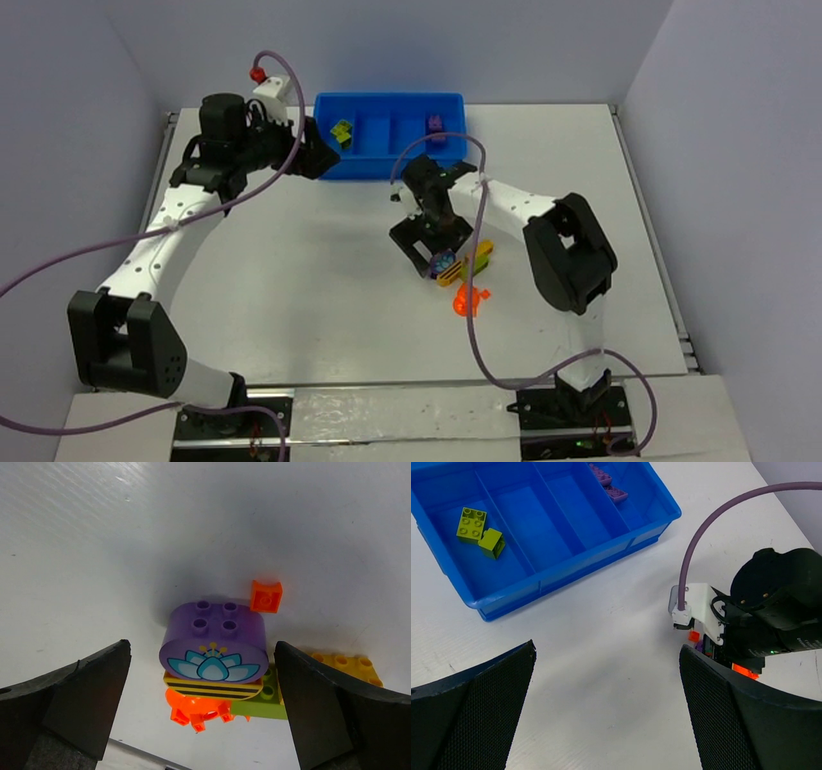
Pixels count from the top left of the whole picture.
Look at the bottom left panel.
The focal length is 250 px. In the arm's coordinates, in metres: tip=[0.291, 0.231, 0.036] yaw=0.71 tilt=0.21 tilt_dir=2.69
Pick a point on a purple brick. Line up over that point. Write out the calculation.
Purple brick: pixel (215, 635)
Spot straight below the gripper: (201, 645)
Error right in the image ~ 0.009 m
Error up in the image ~ 0.013 m
Image right, in the arm's axes = (cos(yaw), sin(yaw)) = (cos(0.71), sin(0.71)) = (0.758, 0.652)
Image up, in the arm's axes = (-sin(yaw), cos(yaw)) = (-0.652, 0.758)
Move = error right * image right + error up * image up = 0.009 * (0.758, 0.652) + 0.013 * (-0.652, 0.758) = (-0.002, 0.016) m
New position = tip + move = (0.291, 0.231) + (-0.002, 0.016) = (0.289, 0.247) m
Length of the move = sqrt((-0.002)**2 + 0.016**2) = 0.016 m
Already lined up (within 0.02 m)? 0.016 < 0.02, so yes
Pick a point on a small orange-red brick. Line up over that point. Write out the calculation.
Small orange-red brick: pixel (266, 595)
Spot straight below the gripper: (201, 645)
Error right in the image ~ 0.036 m
Error up in the image ~ 0.028 m
Image right, in the arm's axes = (cos(yaw), sin(yaw)) = (cos(0.71), sin(0.71)) = (0.758, 0.652)
Image up, in the arm's axes = (-sin(yaw), cos(yaw)) = (-0.652, 0.758)
Move = error right * image right + error up * image up = 0.036 * (0.758, 0.652) + 0.028 * (-0.652, 0.758) = (0.009, 0.045) m
New position = tip + move = (0.291, 0.231) + (0.009, 0.045) = (0.300, 0.276) m
Length of the move = sqrt(0.009**2 + 0.045**2) = 0.046 m
Already lined up (within 0.02 m)? 0.046 >= 0.02, so no
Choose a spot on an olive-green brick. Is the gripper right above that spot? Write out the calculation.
Olive-green brick: pixel (270, 701)
Spot straight below the gripper: (201, 645)
Error right in the image ~ 0.046 m
Error up in the image ~ -0.045 m
Image right, in the arm's axes = (cos(yaw), sin(yaw)) = (cos(0.71), sin(0.71)) = (0.758, 0.652)
Image up, in the arm's axes = (-sin(yaw), cos(yaw)) = (-0.652, 0.758)
Move = error right * image right + error up * image up = 0.046 * (0.758, 0.652) + (-0.045) * (-0.652, 0.758) = (0.064, -0.004) m
New position = tip + move = (0.291, 0.231) + (0.064, -0.004) = (0.355, 0.227) m
Length of the move = sqrt(0.064**2 + (-0.004)**2) = 0.064 m
Lined up (within 0.02 m)? 0.064 >= 0.02, so no
